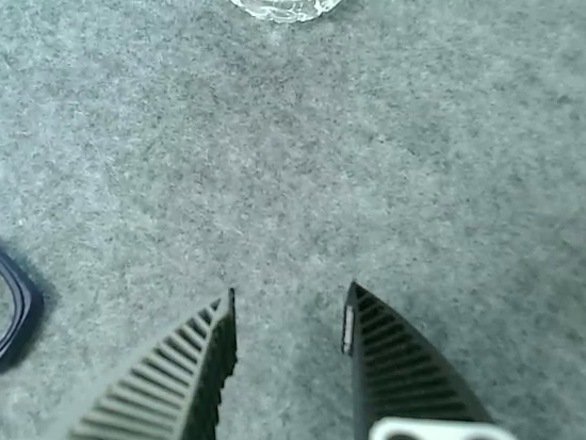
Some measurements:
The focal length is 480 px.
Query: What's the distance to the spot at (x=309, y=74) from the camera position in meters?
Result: 0.179 meters
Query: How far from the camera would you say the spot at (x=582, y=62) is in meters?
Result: 0.176 meters
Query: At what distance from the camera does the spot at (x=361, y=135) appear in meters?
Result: 0.172 meters
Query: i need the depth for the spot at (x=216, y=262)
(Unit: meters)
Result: 0.163 meters
